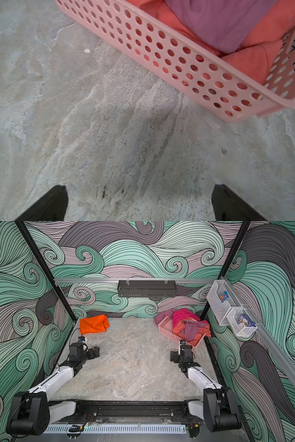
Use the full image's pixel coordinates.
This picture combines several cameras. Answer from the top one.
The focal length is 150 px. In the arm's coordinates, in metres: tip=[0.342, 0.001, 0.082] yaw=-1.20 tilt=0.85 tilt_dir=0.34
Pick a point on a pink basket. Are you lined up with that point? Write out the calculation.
Pink basket: at (174, 66)
Going straight down, the gripper lands at: (134, 184)
Gap right in the image ≈ 0.045 m
Gap up in the image ≈ 0.120 m
Image right, in the arm's axes = (cos(yaw), sin(yaw)) = (cos(-1.20), sin(-1.20)) = (0.362, -0.932)
Image up, in the arm's axes = (-sin(yaw), cos(yaw)) = (0.932, 0.362)
Move = gap right × image right + gap up × image up = 0.045 × (0.362, -0.932) + 0.120 × (0.932, 0.362) = (0.128, 0.002) m
Goal = tip + move = (0.342, 0.001) + (0.128, 0.002) = (0.470, 0.003) m
Distance to move = √(0.128² + 0.002²) = 0.128 m
Lined up (within 0.02 m)? 0.128 ≥ 0.02, so no
